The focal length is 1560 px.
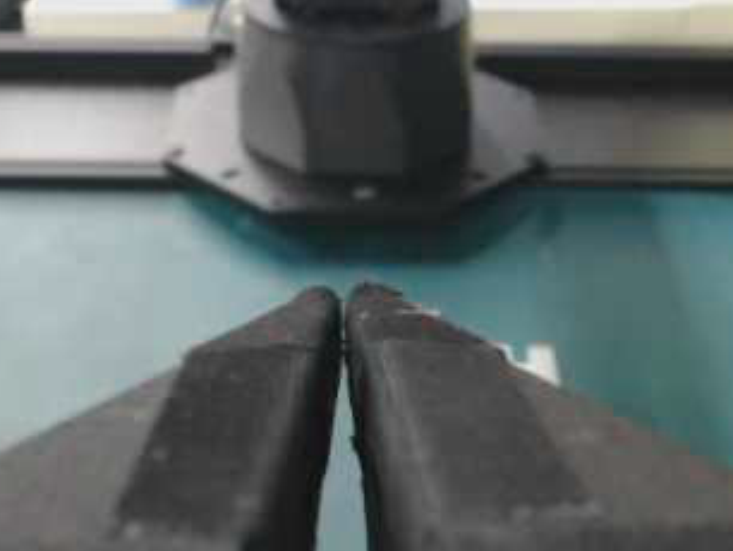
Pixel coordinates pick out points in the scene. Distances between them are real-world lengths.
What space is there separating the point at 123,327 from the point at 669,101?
0.317 metres

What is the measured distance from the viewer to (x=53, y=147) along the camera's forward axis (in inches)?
29.81

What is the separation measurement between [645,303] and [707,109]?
19.3 cm

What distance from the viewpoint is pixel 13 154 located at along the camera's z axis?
28.88 inches

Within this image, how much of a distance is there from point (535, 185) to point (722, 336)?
13.5 centimetres

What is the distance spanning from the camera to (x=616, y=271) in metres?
0.632

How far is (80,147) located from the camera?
0.758m

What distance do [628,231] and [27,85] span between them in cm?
33.9

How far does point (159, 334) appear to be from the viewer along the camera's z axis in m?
0.599

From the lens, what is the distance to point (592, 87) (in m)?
0.790

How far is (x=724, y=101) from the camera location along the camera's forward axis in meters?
0.776

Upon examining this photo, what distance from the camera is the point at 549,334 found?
1.934 feet

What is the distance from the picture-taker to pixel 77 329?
1.980ft

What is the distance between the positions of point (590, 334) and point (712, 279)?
70mm

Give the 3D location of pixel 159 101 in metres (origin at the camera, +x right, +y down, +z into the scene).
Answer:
(-0.107, -0.090, 0.804)

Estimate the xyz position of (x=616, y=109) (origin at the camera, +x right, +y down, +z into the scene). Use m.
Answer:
(0.123, -0.082, 0.768)

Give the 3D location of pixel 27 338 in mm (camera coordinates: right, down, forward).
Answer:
(-130, 24, 599)
